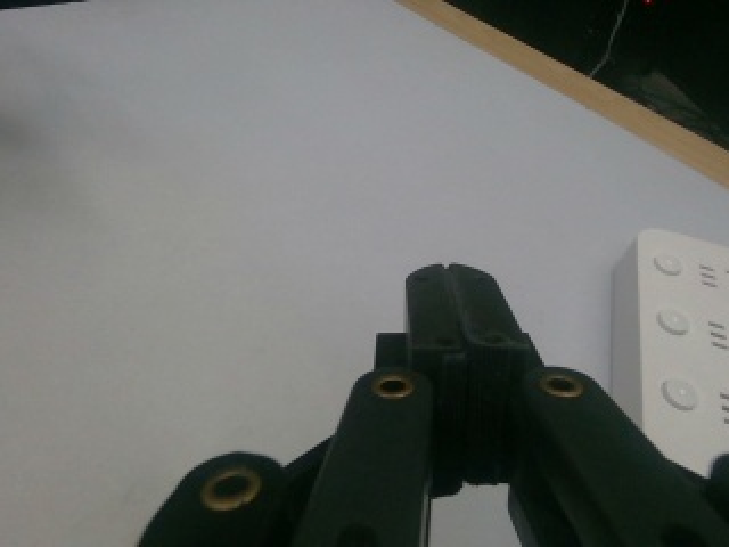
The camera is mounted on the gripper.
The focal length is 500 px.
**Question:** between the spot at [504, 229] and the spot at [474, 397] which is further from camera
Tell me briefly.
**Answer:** The spot at [504, 229] is farther.

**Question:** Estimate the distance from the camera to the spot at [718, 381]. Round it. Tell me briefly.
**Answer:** I'd estimate 21 cm.

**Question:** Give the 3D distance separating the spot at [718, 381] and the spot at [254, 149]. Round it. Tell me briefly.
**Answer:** Roughly 31 cm in a straight line.

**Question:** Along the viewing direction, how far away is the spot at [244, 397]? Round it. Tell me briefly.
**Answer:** Roughly 23 cm from the viewpoint.

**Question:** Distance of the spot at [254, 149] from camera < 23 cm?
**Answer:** no

